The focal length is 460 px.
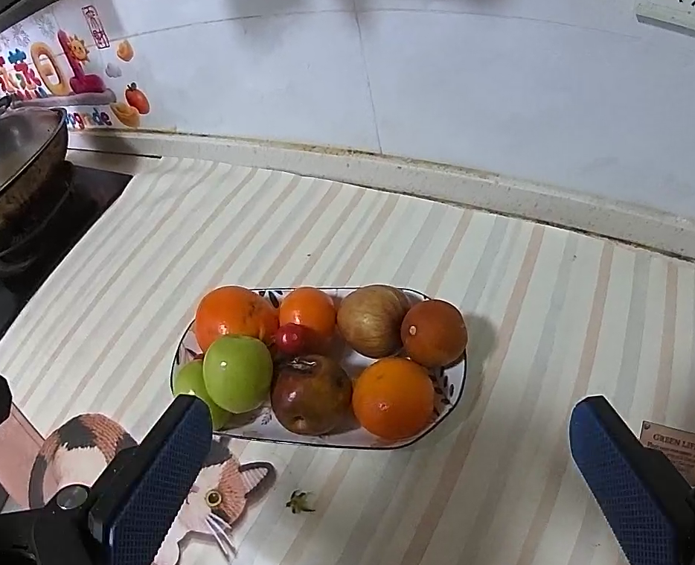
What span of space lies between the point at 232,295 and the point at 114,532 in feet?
1.101

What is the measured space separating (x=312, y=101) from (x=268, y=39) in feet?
0.308

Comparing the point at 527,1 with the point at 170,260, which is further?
the point at 170,260

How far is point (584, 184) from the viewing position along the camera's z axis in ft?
1.425

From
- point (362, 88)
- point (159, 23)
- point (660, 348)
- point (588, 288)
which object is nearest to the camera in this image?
point (660, 348)

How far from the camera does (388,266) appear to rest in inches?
19.32

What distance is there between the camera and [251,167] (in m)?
0.660

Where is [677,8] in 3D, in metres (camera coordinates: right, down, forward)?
(0.257, -0.219, 0.246)

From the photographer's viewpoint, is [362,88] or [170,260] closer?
[362,88]

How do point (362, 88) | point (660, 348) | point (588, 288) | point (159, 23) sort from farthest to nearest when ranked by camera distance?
point (159, 23)
point (362, 88)
point (588, 288)
point (660, 348)

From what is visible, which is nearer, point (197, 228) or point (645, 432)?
point (645, 432)

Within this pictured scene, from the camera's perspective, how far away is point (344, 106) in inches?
20.05

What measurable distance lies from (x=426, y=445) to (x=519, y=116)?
0.322m

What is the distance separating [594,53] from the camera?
32.2cm

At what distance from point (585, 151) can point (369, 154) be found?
25.8cm

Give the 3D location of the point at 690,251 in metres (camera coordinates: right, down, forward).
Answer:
(0.374, -0.033, 0.403)

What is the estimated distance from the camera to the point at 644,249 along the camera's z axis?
1.422ft

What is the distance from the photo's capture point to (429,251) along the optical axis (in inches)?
19.41

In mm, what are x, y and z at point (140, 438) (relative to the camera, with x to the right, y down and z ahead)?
(-210, 156, 411)

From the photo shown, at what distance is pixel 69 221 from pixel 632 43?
2.710 ft

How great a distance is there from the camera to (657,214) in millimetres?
406

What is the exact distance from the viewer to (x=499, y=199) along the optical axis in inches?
19.43

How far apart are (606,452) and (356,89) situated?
1.553ft
